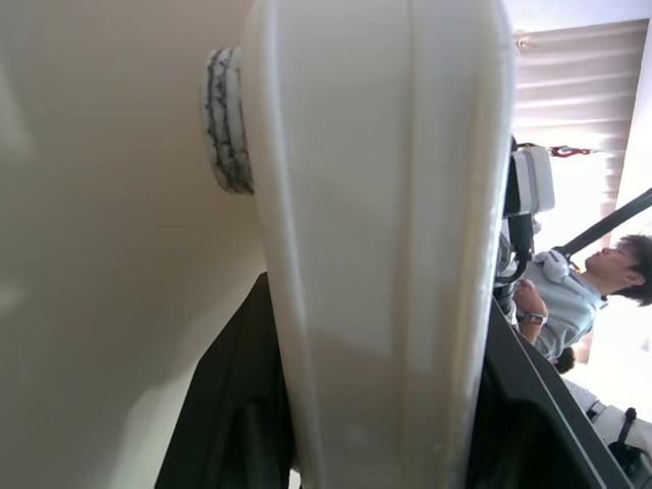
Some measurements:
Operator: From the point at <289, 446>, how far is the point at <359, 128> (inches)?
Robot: 2 in
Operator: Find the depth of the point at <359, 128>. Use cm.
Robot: 5 cm
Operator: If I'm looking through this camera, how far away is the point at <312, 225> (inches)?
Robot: 2 in
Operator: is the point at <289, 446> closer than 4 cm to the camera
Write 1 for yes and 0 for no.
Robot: 0
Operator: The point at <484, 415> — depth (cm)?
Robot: 6 cm
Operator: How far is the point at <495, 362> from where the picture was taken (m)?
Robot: 0.06 m
